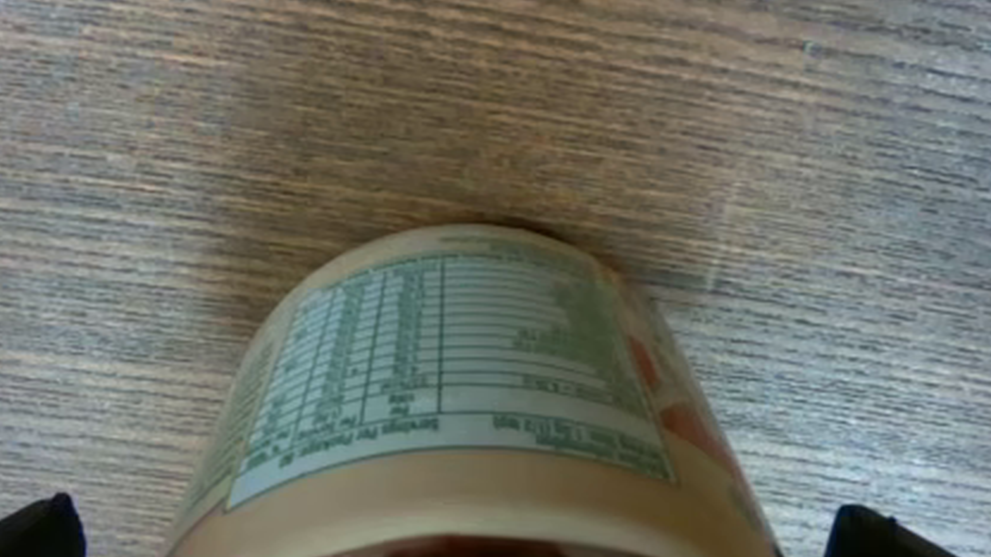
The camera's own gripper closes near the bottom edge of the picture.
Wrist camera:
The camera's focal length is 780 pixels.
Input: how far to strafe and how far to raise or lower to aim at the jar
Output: Right by 0.2 cm, then up by 2.7 cm
